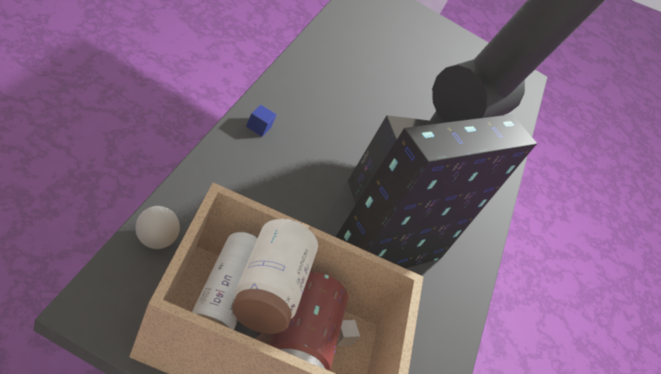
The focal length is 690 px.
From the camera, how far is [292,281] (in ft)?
2.555

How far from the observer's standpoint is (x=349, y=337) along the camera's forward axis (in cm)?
91.2

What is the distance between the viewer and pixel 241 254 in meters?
0.840

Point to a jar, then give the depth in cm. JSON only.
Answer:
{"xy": [274, 276], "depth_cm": 76.9}

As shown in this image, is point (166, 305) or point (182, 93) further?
point (182, 93)

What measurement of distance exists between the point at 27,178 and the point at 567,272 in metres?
1.659

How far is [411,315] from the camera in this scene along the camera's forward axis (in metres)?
0.851

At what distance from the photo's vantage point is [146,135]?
195.5 centimetres

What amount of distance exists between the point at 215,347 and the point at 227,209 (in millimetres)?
196

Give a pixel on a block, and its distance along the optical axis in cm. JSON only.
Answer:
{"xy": [261, 120], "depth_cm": 112.1}

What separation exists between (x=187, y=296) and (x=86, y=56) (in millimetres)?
1414

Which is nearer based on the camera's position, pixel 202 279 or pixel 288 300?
pixel 288 300

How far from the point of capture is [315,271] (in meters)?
0.925

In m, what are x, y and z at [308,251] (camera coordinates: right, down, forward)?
(-0.026, 0.077, 0.818)

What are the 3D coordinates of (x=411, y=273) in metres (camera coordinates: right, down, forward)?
(0.106, 0.114, 0.897)

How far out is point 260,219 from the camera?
2.890 ft

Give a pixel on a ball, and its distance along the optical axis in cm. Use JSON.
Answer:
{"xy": [157, 227], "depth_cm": 88.1}

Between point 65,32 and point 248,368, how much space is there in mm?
1668

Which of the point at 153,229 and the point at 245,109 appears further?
the point at 245,109

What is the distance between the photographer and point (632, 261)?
2.431m
